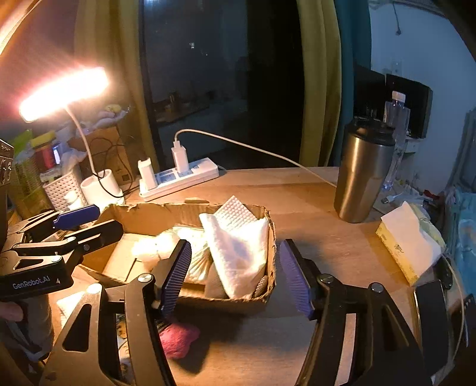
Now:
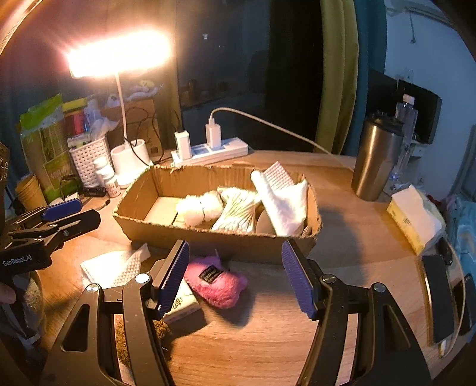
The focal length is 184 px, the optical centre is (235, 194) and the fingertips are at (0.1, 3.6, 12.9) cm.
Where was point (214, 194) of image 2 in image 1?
[170, 234]
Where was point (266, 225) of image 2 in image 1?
[215, 277]
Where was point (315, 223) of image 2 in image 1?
[269, 278]
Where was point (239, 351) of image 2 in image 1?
out of view
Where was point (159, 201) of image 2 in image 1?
[123, 239]
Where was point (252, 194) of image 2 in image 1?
[204, 237]
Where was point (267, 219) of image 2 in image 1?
[216, 271]
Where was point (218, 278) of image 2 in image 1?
[165, 331]
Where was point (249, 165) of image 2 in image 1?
[202, 201]
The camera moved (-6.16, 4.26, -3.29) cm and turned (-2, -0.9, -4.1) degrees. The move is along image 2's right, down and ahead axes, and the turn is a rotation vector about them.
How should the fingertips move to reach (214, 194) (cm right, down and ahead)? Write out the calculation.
Match in image 1: (170, 234)
Lens distortion: too large to triangulate
Estimated depth ≈ 28.5 cm
Right of the camera = (x - centre x) · depth / focal length = (214 - 235) · 28.5 / 184 = -3.3 cm
Down from the camera = (y - centre y) · depth / focal length = (194 - 194) · 28.5 / 184 = 0.0 cm
Offset = (right, down, depth) - fingertips = (-3.3, 0.0, 28.5) - (0.1, 3.6, 12.9) = (-3.4, -3.6, 15.6) cm
Between the fingers? no
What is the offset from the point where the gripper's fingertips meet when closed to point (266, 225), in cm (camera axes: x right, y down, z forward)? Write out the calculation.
Match in image 1: (215, 277)
Lens distortion: small
Corrected for the turn = (215, 277) rotated by (2, 0.9, 4.1) degrees = (213, 268)
Disparity in x = 213 - 266 = -53 px
Pixels from centre = 213 - 235 = -22 px
Depth = (focal length · move right - pixels from centre · move ahead) / disparity = (184 · (-6.16) - (-22) · (-3.29)) / (-53) = (-1133.44 - 72.38) / (-53) = -1205.82 / (-53) = 22.8 cm
Right of the camera ≈ 3.9 cm
Down from the camera ≈ 4.0 cm
Offset = (right, down, depth) - fingertips = (3.9, 4.0, 22.8) - (0.1, 3.6, 12.9) = (3.8, 0.4, 9.9) cm
Between the fingers? no
